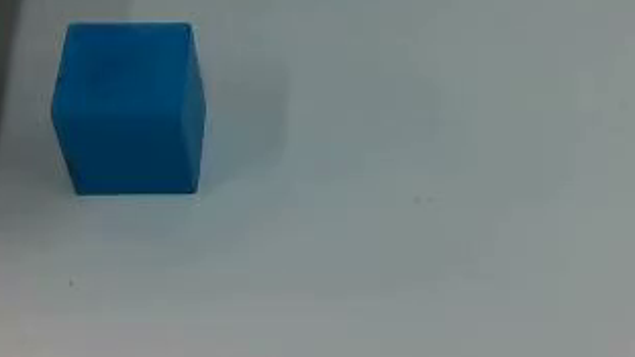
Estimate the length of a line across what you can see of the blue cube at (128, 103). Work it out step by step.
True size ≈ 6.8 cm
Edge pixels: (128, 23), (128, 194)
Size in the image = 194 - 23 = 171 px
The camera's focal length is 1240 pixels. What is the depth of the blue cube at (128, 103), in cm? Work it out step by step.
Depth = focal length · true size / size in the image = 1240 · 6.8 / 171 = 49.3 cm
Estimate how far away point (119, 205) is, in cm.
49.8
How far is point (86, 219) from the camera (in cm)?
49.4
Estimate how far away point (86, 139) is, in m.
0.474
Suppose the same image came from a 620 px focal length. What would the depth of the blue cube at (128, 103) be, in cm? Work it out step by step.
Depth = focal length · true size / size in the image = 620 · 6.8 / 171 = 24.7 cm
